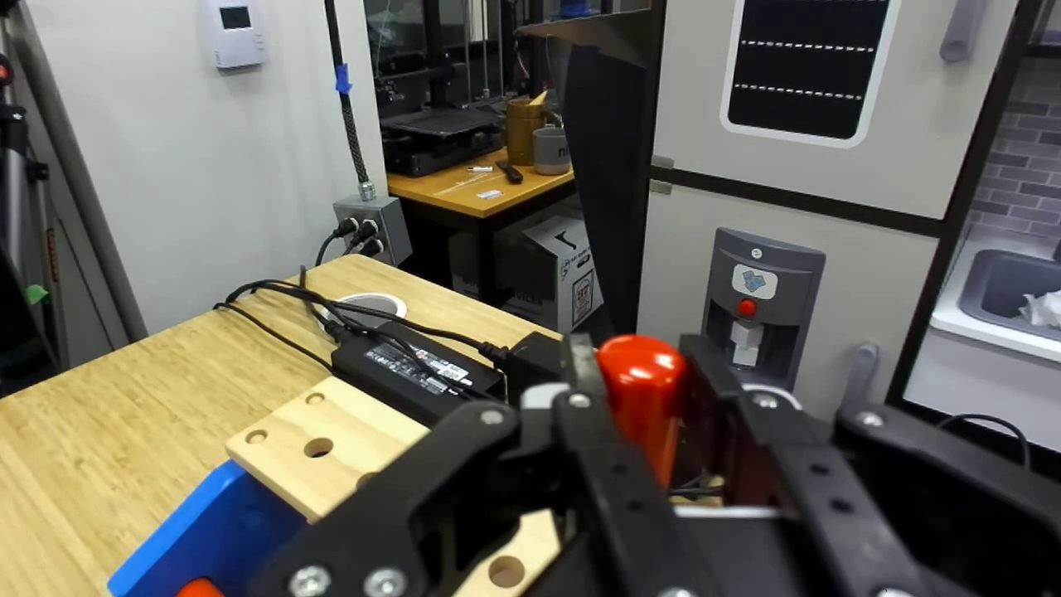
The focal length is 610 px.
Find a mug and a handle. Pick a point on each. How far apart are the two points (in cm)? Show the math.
Mug: pixel (550, 139), depth ≈ 131.6 cm
Handle: pixel (959, 40), depth ≈ 44.0 cm
Difference in the image plane ≈ 31.0 cm
Depth difference = 131.6 − 44.0 = 87.6 cm
Distance = √(difference in the image plane² + depth difference²) = √(31.0² + 87.6²) = 92.9 cm
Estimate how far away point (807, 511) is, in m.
0.088
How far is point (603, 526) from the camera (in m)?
0.083
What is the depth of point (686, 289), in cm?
68.9
